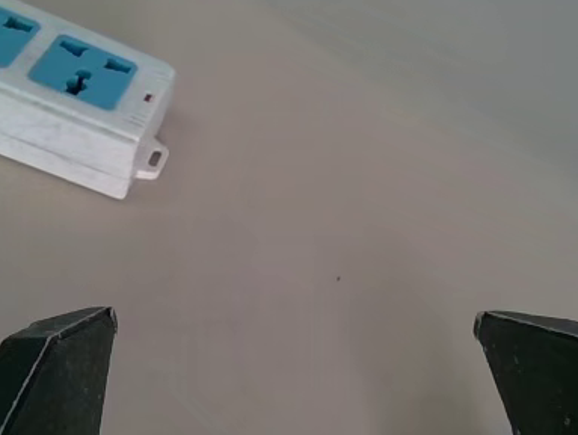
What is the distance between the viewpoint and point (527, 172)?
40.5cm

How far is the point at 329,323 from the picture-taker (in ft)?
0.848

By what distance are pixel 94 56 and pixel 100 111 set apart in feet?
0.102

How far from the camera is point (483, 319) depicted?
10.4 centimetres

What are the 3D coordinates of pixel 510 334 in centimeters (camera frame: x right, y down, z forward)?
(3.5, 1.8, 9.4)

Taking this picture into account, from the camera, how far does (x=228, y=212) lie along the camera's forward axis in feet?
0.904

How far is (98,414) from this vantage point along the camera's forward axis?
0.296ft

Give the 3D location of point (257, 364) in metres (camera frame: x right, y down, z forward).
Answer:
(-0.013, 0.058, 0.231)

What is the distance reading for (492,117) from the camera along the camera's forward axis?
1.395ft

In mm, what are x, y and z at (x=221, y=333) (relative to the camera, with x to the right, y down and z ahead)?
(-27, 46, 233)

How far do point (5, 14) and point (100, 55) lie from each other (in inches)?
1.54

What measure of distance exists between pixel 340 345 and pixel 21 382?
20.0cm

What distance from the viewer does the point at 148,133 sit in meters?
0.236

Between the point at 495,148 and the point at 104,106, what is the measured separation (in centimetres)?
27.5

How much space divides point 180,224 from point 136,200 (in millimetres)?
21

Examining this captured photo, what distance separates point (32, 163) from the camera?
9.21 inches

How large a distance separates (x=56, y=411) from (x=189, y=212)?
0.197 meters

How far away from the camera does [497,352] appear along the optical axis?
98 mm
